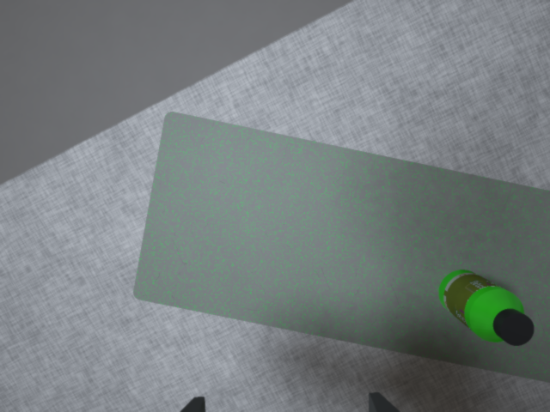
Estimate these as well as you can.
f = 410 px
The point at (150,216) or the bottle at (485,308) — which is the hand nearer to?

bottle at (485,308)

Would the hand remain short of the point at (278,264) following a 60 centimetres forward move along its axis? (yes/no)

No

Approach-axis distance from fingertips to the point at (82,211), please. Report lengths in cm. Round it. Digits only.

30

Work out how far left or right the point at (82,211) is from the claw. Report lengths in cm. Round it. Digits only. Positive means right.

-23

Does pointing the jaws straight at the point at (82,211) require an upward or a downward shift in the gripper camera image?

up

